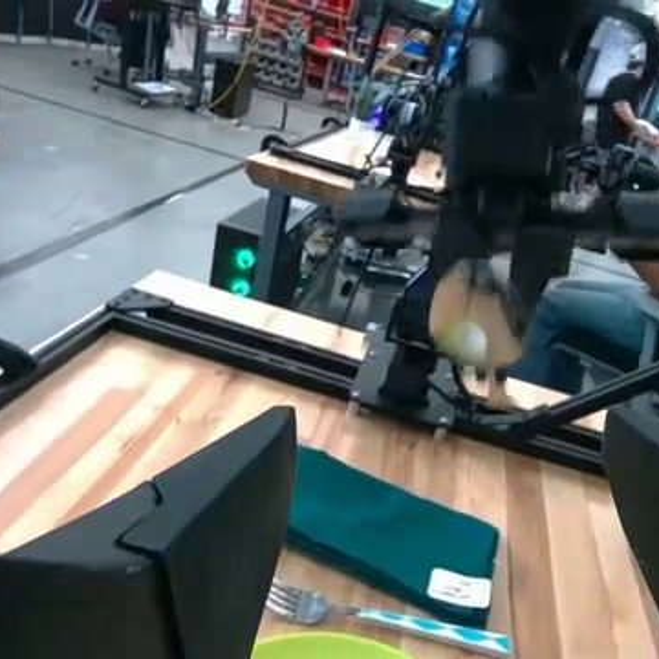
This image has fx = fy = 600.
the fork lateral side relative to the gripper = left
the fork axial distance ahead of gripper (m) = 0.262
